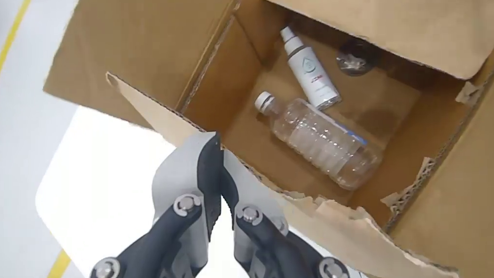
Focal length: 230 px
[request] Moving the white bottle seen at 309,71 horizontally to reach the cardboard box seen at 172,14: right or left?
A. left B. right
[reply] A
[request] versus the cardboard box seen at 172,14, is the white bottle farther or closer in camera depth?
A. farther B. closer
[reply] A
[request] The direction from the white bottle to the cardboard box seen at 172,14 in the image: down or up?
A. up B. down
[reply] A
